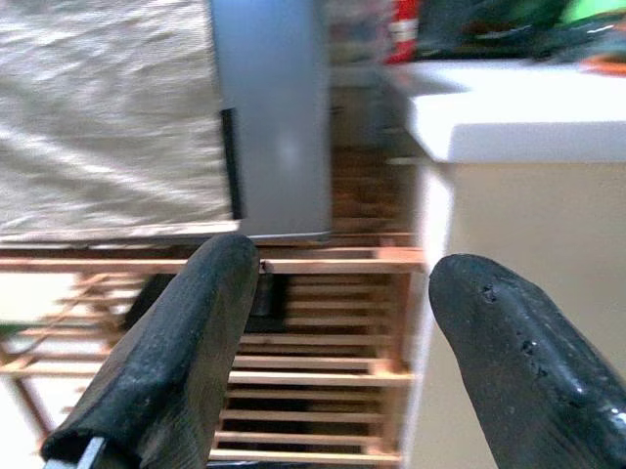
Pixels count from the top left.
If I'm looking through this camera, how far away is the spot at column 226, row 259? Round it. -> 8 cm
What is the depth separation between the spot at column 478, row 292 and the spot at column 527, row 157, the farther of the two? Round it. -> 23 cm
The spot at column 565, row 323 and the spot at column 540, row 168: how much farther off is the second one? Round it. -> 25 cm
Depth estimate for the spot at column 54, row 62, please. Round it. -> 34 cm
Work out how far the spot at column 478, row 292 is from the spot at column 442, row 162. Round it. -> 28 cm
